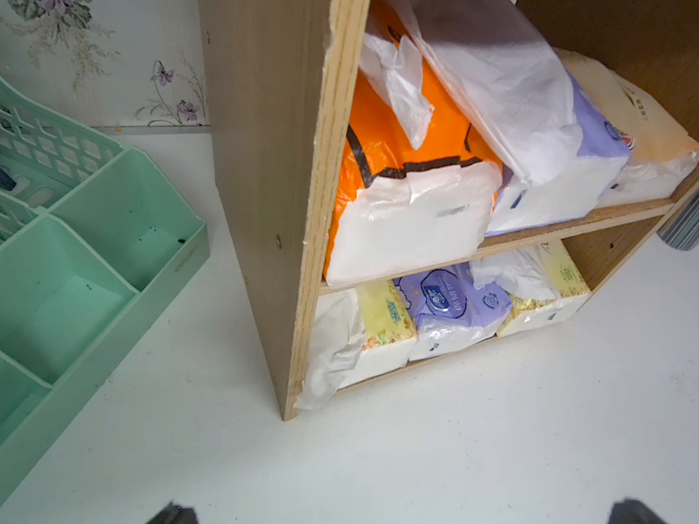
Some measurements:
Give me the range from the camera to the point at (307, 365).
11.4 inches
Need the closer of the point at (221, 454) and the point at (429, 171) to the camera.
the point at (429, 171)
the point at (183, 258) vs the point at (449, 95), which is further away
the point at (183, 258)
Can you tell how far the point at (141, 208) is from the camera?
16.4 inches
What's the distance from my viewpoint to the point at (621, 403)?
15.9 inches
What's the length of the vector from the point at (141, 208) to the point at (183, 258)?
2.6 inches
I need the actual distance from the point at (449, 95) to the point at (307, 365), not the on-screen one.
7.1 inches
